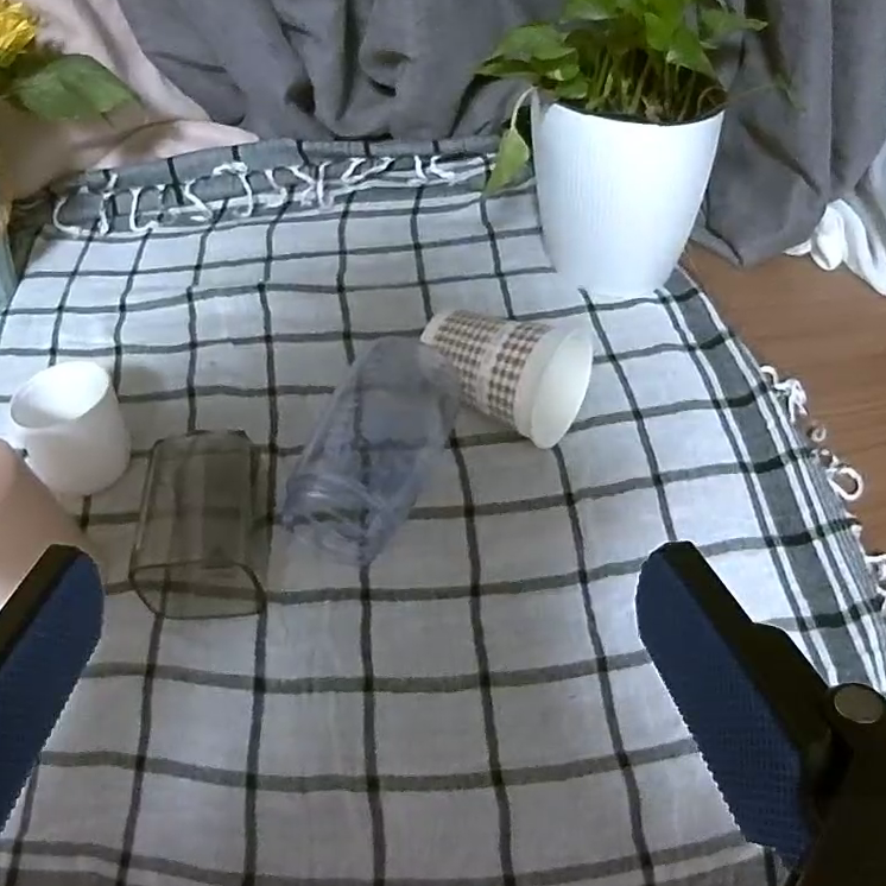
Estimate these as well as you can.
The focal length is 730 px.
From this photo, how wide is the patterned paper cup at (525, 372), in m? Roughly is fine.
roughly 0.06 meters
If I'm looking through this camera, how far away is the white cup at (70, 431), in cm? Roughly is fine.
39 centimeters.
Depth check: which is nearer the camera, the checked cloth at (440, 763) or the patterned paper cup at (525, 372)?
The checked cloth is the nearer one.
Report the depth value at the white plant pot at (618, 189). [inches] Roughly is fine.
18 inches from the camera.
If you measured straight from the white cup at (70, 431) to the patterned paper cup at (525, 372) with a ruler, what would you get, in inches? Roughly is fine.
I get 10 inches.
